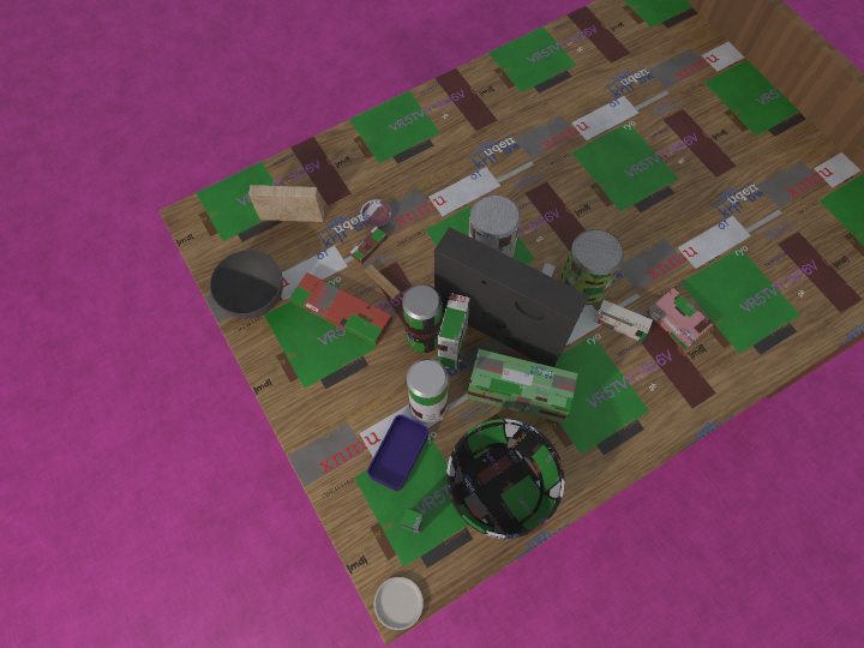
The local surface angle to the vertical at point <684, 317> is 90°.
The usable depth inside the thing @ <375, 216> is 0.3 inches.
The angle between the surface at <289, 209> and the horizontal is 90°.
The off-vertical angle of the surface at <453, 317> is 90°.
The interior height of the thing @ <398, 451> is 0.6 inches.
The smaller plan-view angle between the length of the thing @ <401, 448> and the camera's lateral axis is 64°.
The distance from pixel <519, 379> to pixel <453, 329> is 4.5 inches.
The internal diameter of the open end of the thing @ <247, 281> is 4.1 inches.
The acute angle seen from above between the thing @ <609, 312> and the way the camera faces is 63°.
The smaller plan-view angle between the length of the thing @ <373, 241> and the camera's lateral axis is 50°.
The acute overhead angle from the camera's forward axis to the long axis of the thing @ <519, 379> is 74°.
